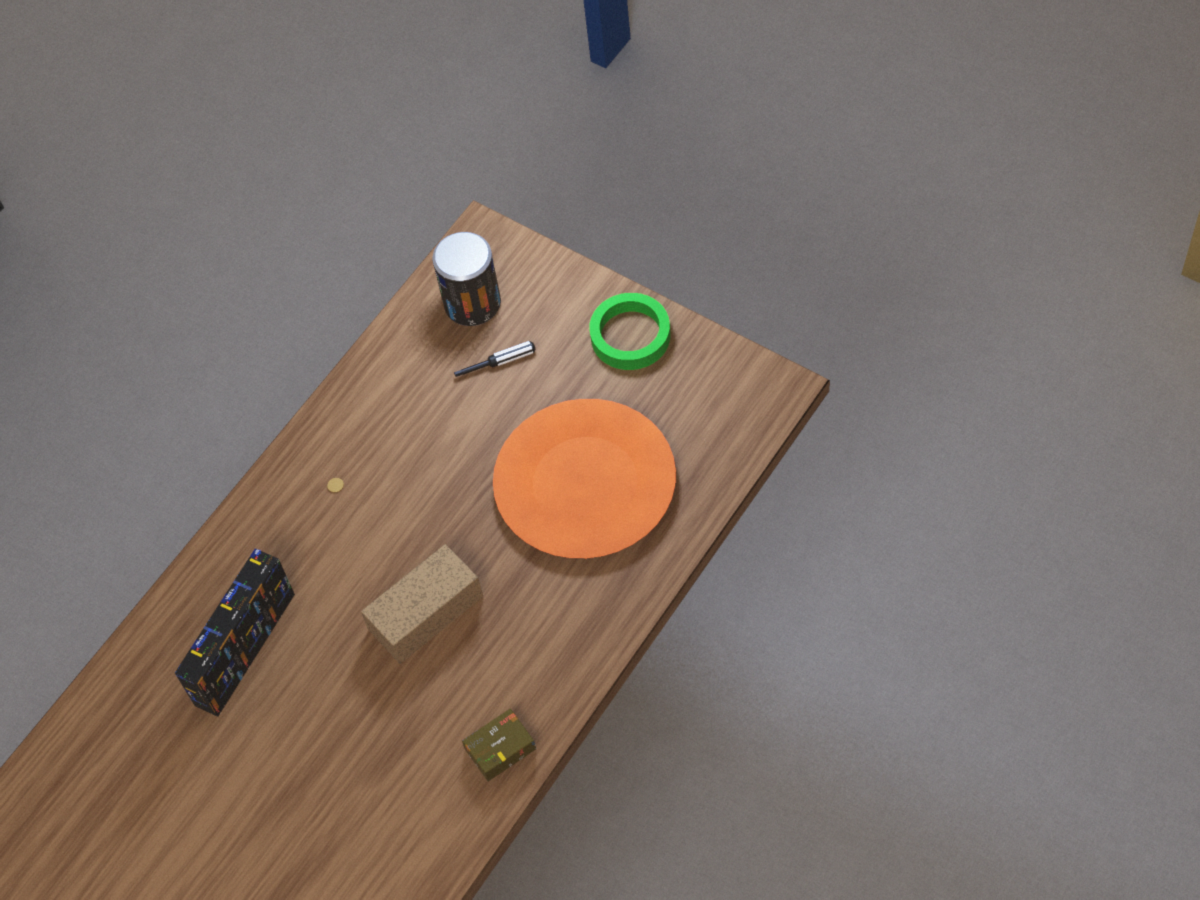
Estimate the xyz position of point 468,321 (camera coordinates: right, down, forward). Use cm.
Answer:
(-16.8, -16.4, 265.3)

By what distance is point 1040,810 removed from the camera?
327.0 cm

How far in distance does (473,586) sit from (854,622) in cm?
117.9

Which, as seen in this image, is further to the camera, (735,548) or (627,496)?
(735,548)

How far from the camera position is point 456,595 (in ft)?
7.931

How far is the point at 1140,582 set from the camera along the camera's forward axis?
3.454 meters

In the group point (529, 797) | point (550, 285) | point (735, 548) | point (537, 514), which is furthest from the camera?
point (735, 548)

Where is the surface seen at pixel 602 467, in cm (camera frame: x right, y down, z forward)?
(0.3, 2.1, 254.2)

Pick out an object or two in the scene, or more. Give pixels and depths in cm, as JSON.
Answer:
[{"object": "plate", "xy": [584, 478], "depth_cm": 253.6}, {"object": "box", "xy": [235, 632], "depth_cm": 237.4}]

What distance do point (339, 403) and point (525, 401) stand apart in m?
0.236

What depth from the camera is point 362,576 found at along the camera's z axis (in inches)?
98.26

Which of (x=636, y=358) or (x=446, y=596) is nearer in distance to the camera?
(x=446, y=596)

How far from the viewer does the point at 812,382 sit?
258.6 centimetres

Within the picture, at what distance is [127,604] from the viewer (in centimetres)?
357.6

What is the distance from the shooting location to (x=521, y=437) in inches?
100.80

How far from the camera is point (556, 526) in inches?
98.55

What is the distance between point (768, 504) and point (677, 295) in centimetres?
46.7

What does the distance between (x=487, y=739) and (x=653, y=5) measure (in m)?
2.205
